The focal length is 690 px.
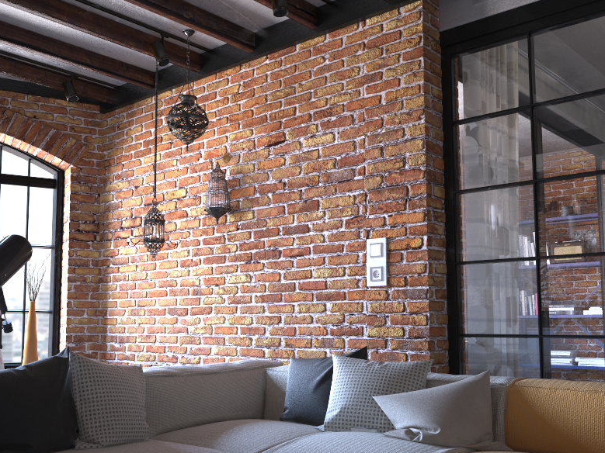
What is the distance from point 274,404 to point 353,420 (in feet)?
2.49

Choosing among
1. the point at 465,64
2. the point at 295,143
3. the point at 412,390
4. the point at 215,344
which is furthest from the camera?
the point at 215,344

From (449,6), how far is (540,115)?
0.83 metres

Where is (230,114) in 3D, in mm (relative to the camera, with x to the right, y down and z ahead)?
(-480, -743, 4588)

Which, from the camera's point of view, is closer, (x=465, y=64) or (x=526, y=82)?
(x=526, y=82)

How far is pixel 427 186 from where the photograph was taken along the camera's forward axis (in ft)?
11.7

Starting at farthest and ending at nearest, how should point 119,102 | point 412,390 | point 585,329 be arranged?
point 119,102 → point 585,329 → point 412,390

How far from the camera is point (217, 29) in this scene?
4.19m

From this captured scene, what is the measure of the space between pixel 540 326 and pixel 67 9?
3.11m

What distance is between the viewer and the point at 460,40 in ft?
12.2

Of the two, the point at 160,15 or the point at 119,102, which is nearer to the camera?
the point at 160,15

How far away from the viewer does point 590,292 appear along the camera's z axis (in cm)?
318

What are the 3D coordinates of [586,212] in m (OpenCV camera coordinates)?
(1.31, -0.06, 3.24)

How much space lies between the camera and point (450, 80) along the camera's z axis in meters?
3.76

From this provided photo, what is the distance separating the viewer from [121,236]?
17.2ft

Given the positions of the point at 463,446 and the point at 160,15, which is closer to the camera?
the point at 463,446

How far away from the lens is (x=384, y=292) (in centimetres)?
366

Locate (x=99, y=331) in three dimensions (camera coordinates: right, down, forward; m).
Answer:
(-1.60, 0.82, 5.31)

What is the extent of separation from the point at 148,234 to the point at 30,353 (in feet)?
4.85

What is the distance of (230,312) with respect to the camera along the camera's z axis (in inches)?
173

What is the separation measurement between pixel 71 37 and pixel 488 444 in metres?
3.55

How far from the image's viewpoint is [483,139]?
142 inches

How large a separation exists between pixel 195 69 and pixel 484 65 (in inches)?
78.8
